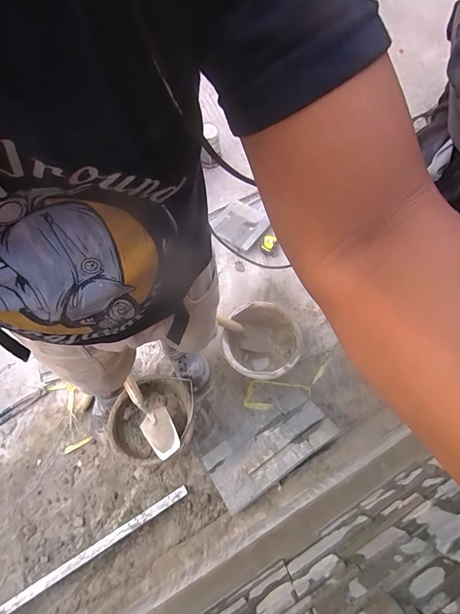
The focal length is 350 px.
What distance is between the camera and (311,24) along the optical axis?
5.72 inches

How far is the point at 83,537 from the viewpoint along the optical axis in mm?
1008

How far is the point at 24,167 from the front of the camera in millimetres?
193

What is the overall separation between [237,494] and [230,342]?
44.5cm

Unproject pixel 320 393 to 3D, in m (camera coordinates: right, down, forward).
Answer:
(0.308, 0.293, 1.176)

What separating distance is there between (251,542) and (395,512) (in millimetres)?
350

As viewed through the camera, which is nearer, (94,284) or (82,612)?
(94,284)

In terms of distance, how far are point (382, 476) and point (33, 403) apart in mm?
1097

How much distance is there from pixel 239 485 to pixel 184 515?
199 millimetres

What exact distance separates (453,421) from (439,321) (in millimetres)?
41

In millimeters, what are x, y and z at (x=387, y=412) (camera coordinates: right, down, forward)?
(495, 333, 1087)

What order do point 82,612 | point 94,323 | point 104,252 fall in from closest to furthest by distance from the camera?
point 104,252, point 94,323, point 82,612

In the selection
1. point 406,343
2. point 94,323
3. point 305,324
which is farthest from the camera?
point 305,324

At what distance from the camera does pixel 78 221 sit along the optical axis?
0.813 ft

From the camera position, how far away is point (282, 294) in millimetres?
1347

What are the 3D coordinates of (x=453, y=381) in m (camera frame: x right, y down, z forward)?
(0.088, 0.030, 0.137)

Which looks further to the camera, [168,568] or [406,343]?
[168,568]

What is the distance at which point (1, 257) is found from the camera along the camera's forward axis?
236 mm

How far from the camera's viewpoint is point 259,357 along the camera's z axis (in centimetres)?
117.7

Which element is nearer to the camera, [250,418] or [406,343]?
[406,343]

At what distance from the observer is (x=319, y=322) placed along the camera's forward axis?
1277 millimetres

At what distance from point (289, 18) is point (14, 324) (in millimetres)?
290

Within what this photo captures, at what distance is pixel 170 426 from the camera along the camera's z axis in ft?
3.187
